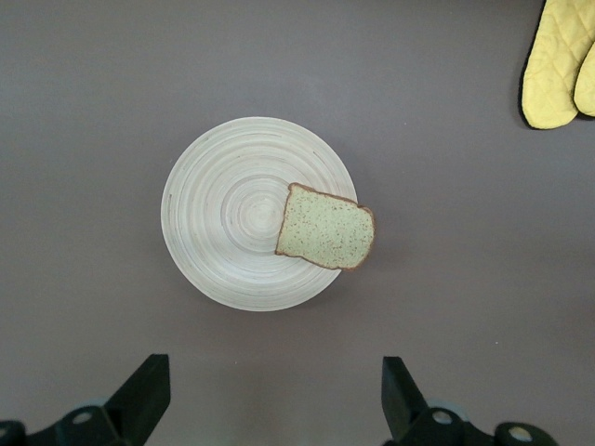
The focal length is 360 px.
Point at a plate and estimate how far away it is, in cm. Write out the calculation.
Pixel: (226, 192)
Edges: (234, 306), (277, 119)
Apparent span = sqrt((277 - 234)**2 + (306 - 119)**2) = 192 px
Physical span ~ 29.7 cm
Distance from the camera = focal length * physical span / apparent span = 360 * 29.7 / 192 = 55.7 cm
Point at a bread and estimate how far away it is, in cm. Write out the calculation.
Pixel: (327, 229)
Edges: (283, 217), (372, 243)
Apparent span = sqrt((372 - 283)**2 + (243 - 217)**2) = 93 px
Physical span ~ 14.0 cm
Distance from the camera = focal length * physical span / apparent span = 360 * 14.0 / 93 = 54.2 cm
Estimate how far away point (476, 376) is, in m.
0.64
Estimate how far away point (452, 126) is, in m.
0.56
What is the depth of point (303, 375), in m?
0.64
